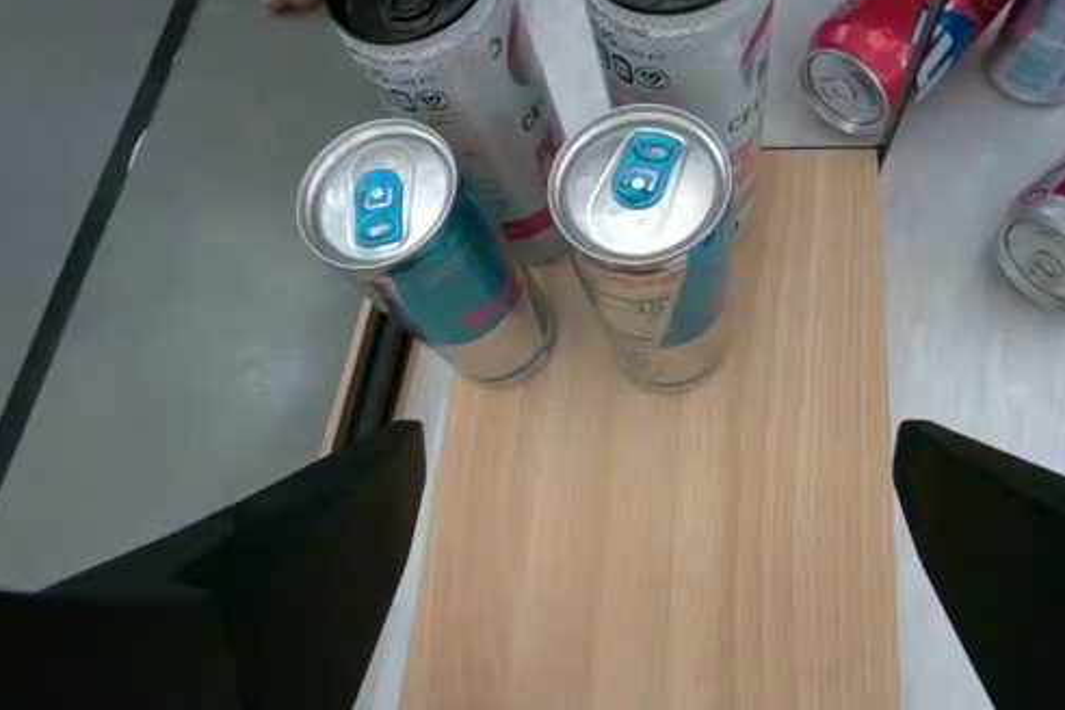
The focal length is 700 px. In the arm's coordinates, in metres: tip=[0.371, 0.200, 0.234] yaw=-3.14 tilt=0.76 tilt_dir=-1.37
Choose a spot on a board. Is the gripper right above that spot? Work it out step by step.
Board: pixel (661, 559)
Where the gripper would land: (704, 550)
Gap right in the picture ≈ -0.018 m
Gap up in the picture ≈ -0.003 m
Picture right, in the arm's axes = (cos(yaw), sin(yaw)) = (cos(-3.14), sin(-3.14)) = (-1.000, -0.002)
Picture up, in the arm's axes = (-sin(yaw), cos(yaw)) = (0.002, -1.000)
Move = gap right × picture right + gap up × picture up = -0.018 × (-1.000, -0.002) + (-0.003) × (0.002, -1.000) = (0.018, 0.003) m
Target = tip + move = (0.371, 0.200) + (0.018, 0.003) = (0.389, 0.203) m
Distance to move = √(0.018² + 0.003²) = 0.018 m
Lined up (within 0.02 m)? 0.018 < 0.02, so yes
